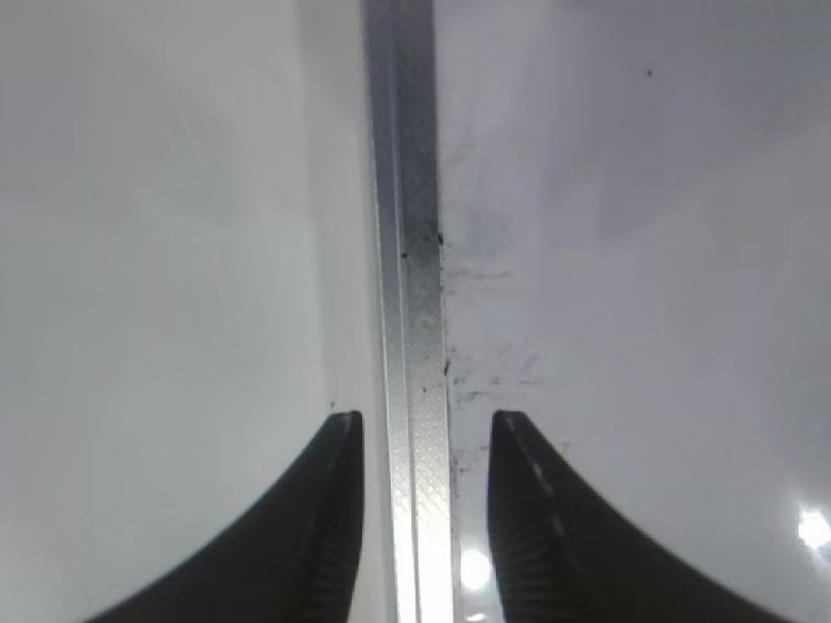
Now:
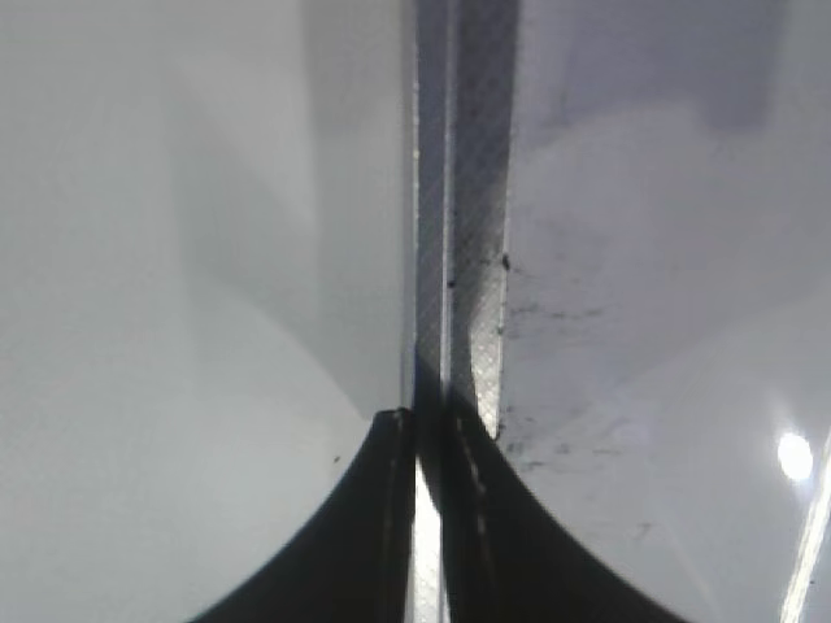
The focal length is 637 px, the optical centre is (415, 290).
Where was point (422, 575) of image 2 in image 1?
[396, 491]
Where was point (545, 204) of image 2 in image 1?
[466, 200]
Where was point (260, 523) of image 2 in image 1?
[274, 447]
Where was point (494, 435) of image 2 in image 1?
[443, 369]
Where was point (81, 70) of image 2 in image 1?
[163, 122]
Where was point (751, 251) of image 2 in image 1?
[607, 229]
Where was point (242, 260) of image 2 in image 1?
[263, 245]
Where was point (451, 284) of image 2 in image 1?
[404, 255]
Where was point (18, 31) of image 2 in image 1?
[125, 98]
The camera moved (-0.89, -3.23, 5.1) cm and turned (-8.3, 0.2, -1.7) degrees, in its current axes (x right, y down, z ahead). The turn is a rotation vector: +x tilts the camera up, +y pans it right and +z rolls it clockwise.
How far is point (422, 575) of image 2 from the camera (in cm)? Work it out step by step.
Same point in image 1: (396, 491)
Lens distortion: small
Corrected for the turn = (396, 491) rotated by (8.3, -0.2, 1.7) degrees = (390, 393)
Disparity in y = 393 - 575 = -182 px
Pixels from centre = 393 - 290 = 103 px
Depth = (focal length * move down - pixels from centre * move ahead) / disparity = (637 * (-3.23) - 103 * 5.1) / (-182) = (-2057.51 - 525.3) / (-182) = -2582.81 / (-182) = 14.2 cm
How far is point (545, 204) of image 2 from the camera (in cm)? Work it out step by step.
Same point in image 1: (466, 200)
Lens distortion: small
Corrected for the turn = (466, 200) rotated by (8.3, -0.2, 1.7) degrees = (469, 105)
Disparity in y = 105 - 204 = -99 px
Pixels from centre = 105 - 290 = -185 px
Depth = (focal length * move down - pixels from centre * move ahead) / disparity = (637 * (-3.23) - (-185) * 5.1) / (-99) = (-2057.51 - (-943.5)) / (-99) = -1114.01 / (-99) = 11.3 cm
